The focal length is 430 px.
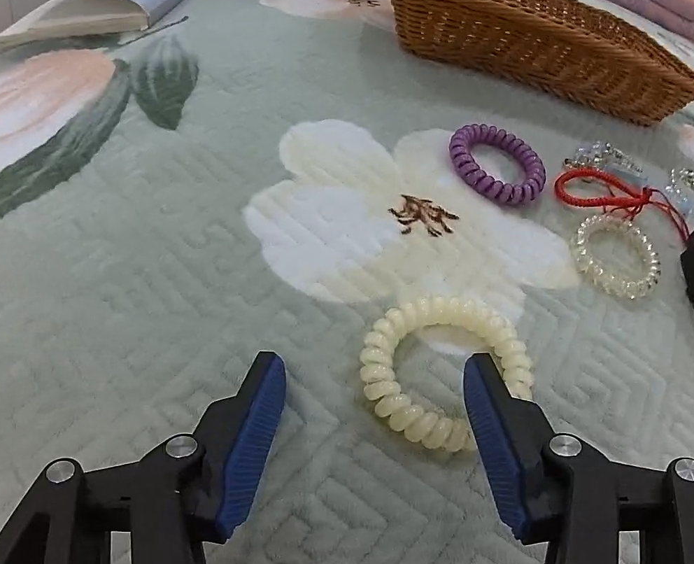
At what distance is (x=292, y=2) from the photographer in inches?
13.73

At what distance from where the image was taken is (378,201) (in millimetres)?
180

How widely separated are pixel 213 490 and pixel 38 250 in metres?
0.132

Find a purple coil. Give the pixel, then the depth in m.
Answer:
[497, 164], 0.213 m

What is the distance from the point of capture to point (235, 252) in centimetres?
15.4

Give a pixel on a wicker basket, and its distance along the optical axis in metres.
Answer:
(527,31), 0.240 metres

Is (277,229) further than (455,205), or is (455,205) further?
(455,205)

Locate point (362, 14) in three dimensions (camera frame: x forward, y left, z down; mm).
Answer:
(343, -11, -245)

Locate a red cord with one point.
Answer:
(604, 192)

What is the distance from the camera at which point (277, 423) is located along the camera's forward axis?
113 millimetres

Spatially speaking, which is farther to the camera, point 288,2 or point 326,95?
point 288,2

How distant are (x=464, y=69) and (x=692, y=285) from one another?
8.59 inches

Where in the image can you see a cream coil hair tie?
(387,339)

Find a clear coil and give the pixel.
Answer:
[618,255]

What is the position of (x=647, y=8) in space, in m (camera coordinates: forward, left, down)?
(0.962, -0.993, -0.902)

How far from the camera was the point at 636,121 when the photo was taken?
28.8 cm

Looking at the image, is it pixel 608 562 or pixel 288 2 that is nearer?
pixel 608 562

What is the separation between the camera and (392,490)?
11.0 centimetres

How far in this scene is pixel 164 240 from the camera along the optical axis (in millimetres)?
153

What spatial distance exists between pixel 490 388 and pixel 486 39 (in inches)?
10.18

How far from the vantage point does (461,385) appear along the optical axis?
13.3 cm

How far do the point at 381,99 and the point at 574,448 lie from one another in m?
0.218
